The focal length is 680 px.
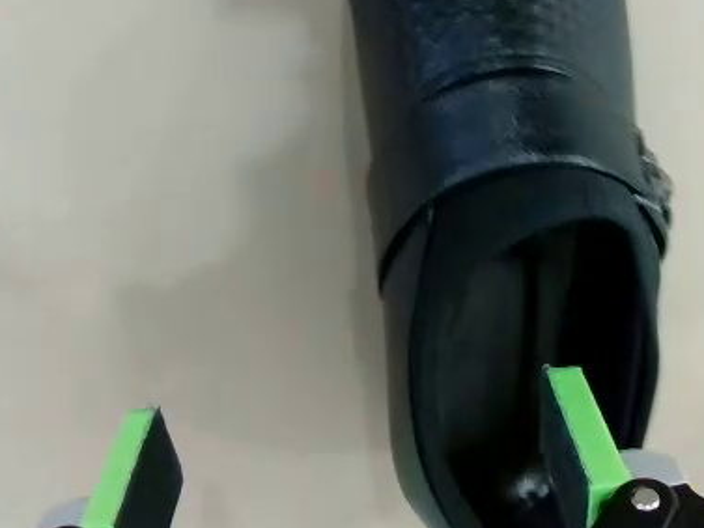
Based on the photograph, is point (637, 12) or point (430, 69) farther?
point (637, 12)

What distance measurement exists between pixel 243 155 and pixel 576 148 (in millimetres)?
115

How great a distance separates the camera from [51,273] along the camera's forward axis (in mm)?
223

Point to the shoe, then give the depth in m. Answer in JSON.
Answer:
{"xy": [508, 109], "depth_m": 0.140}

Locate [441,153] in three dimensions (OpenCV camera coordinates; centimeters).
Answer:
(1.9, -2.3, 14.2)

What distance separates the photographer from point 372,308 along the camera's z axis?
239mm

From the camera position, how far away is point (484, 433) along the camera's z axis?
6.84 inches

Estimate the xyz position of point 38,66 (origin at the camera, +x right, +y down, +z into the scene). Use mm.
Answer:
(-103, -63, 200)

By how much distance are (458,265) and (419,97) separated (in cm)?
4.1

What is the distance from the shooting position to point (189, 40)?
203 mm

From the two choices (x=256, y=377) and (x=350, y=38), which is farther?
(x=256, y=377)

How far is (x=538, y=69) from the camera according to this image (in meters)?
0.14

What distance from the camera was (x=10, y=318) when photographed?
8.91 inches

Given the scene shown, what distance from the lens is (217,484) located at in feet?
0.84

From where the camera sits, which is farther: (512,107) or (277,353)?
(277,353)

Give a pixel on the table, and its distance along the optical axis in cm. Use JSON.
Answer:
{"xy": [25, 125], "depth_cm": 20.6}

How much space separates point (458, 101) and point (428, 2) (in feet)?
0.09

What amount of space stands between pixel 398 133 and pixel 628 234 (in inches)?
2.25

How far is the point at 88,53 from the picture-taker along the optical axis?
20.0cm
